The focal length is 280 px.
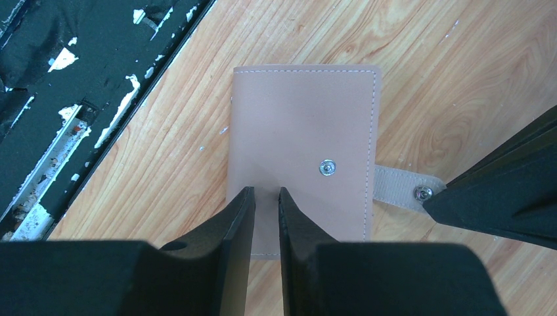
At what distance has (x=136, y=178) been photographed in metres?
0.160

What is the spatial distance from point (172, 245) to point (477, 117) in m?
0.203

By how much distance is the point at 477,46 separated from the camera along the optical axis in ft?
0.581

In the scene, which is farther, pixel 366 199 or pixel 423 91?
pixel 423 91

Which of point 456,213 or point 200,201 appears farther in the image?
point 200,201

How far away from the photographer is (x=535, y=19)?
0.180 meters

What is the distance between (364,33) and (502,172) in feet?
0.331

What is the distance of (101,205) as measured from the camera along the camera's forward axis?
0.523 ft

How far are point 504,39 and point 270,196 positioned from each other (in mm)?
179

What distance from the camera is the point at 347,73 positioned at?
5.80 inches

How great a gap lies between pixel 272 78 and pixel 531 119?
0.184m

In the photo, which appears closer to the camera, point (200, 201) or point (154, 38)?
point (154, 38)

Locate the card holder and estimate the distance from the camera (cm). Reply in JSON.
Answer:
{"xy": [302, 131], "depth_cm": 15.1}

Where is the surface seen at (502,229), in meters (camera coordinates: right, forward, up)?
(0.106, 0.130, -0.034)

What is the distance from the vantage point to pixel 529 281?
8.75 inches

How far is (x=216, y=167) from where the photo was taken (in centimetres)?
16.6

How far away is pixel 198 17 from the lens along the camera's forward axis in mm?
150

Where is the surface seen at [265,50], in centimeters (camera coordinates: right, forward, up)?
(-0.6, 15.8, 5.9)
